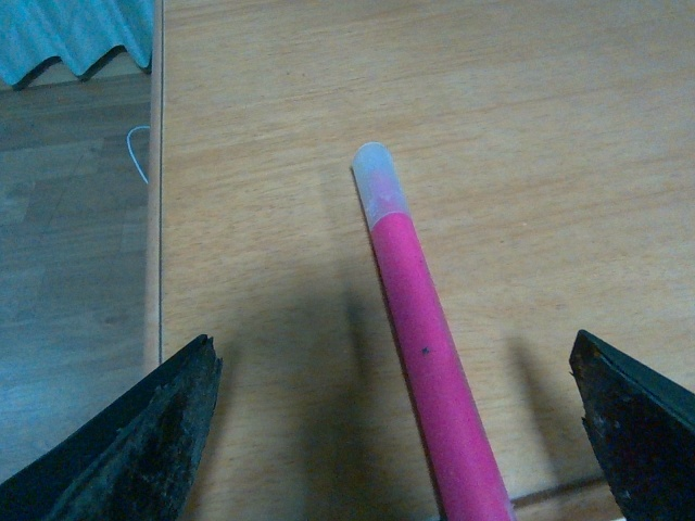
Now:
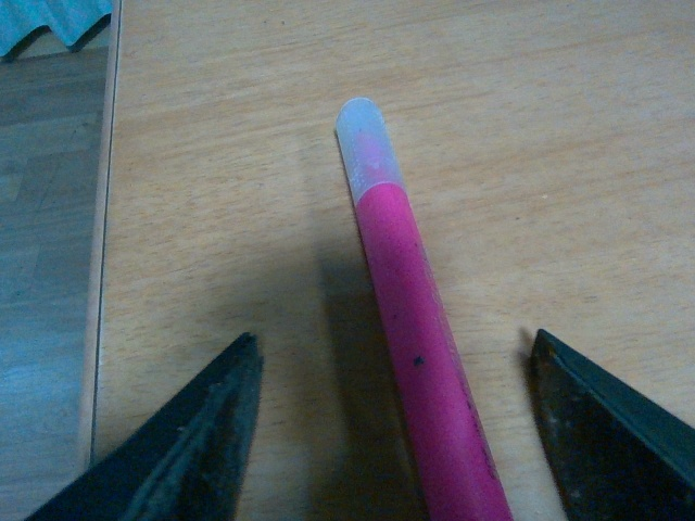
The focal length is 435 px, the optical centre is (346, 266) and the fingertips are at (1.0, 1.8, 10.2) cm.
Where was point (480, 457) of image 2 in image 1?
[474, 425]
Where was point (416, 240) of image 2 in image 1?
[421, 258]
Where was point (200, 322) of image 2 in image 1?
[244, 324]
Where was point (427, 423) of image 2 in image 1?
[434, 399]
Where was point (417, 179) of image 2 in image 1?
[419, 209]
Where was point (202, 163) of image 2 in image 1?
[240, 193]
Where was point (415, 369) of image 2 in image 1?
[422, 357]
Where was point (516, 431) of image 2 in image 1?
[501, 409]
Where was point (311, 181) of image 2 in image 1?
[332, 210]
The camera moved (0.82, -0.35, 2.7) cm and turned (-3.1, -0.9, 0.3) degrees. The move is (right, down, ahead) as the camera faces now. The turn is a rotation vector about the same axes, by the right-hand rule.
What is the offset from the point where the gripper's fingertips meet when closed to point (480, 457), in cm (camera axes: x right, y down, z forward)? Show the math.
Match in image 1: (474, 425)
Lens distortion: small
Corrected for the turn = (474, 425) rotated by (3.1, 0.9, -0.3) degrees = (480, 399)
Disparity in y = 399 - 457 = -58 px
Pixels from centre = 399 - 266 = 133 px
Depth = (focal length * move down - pixels from centre * move ahead) / disparity = (435 * (-0.35) - 133 * 2.7) / (-58) = (-152.25 - 359.1) / (-58) = -511.35 / (-58) = 8.8 cm
Right of the camera = (x - centre x) * depth / focal length = (480 - 346) * 8.8 / 435 = 2.7 cm
Down from the camera = (y - centre y) * depth / focal length = (457 - 266) * 8.8 / 435 = 3.9 cm
Offset = (right, down, depth) - fingertips = (2.7, 3.9, 8.8) - (1.0, 1.8, 10.2) = (1.7, 2.1, -1.4) cm
Would the fingertips close on that exact spot? maybe
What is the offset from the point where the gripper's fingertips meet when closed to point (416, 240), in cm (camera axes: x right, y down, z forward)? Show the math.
Match in image 1: (421, 258)
Lens distortion: small
Corrected for the turn = (421, 258) rotated by (3.1, 0.9, -0.3) degrees = (428, 234)
Disparity in x = 428 - 416 = 12 px
Pixels from centre = 428 - 346 = 82 px
Depth = (focal length * move right - pixels from centre * move ahead) / disparity = (435 * 0.82 - 82 * 2.7) / 12 = (356.7 - 221.4) / 12 = 135.3 / 12 = 11.3 cm
Right of the camera = (x - centre x) * depth / focal length = (416 - 346) * 11.3 / 435 = 1.8 cm
Down from the camera = (y - centre y) * depth / focal length = (240 - 266) * 11.3 / 435 = -0.7 cm
Offset = (right, down, depth) - fingertips = (1.8, -0.7, 11.3) - (1.0, 1.8, 10.2) = (0.8, -2.5, 1.1) cm
Would the fingertips close on that exact spot? no
